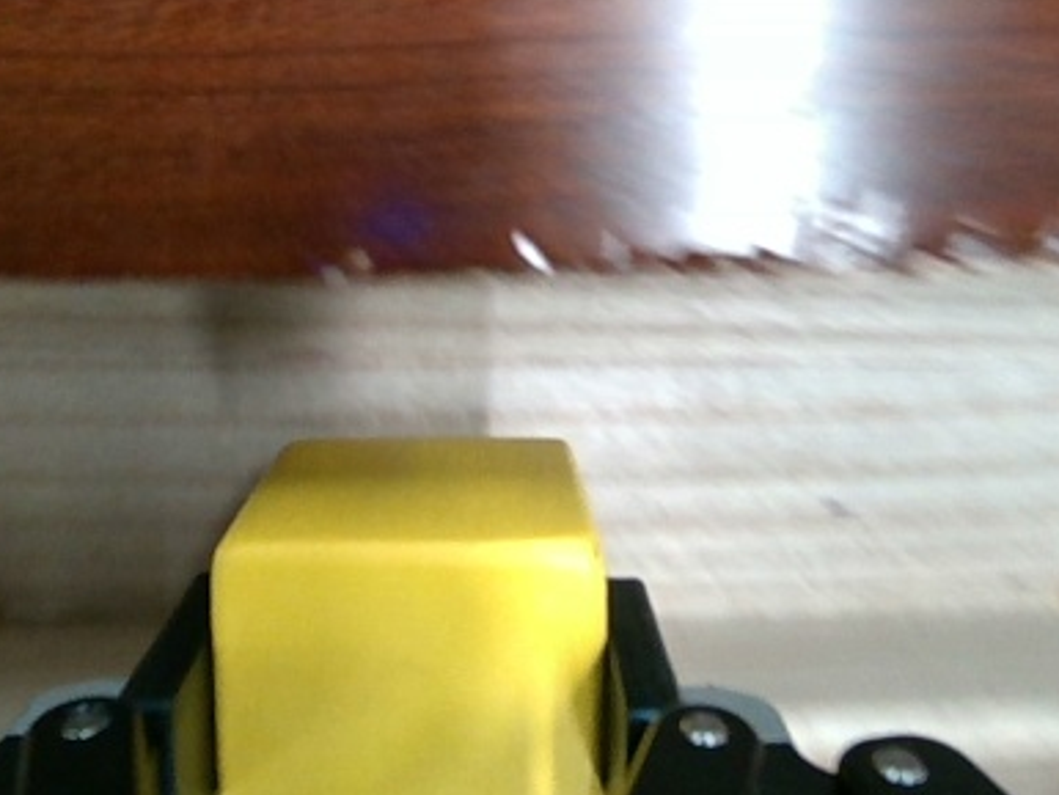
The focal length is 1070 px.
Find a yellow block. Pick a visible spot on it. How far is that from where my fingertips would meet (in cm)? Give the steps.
Where the fingertips would meet: pixel (426, 636), depth ≈ 16.4 cm
Yellow block: pixel (405, 658), depth ≈ 13.0 cm
Forward = object depth - fingertip depth = 13.0 - 16.4 = -3.4 cm
Right of the fingertips ≈ 0.0 cm
Down from the fingertips ≈ -1.0 cm
Straight-line distance = √(forward² + right² + down²) = √((-3.4)² + 0.0² + (-1.0)²) = 3.5 cm
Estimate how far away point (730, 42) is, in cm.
12.8
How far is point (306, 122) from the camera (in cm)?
12.6
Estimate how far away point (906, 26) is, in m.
0.13
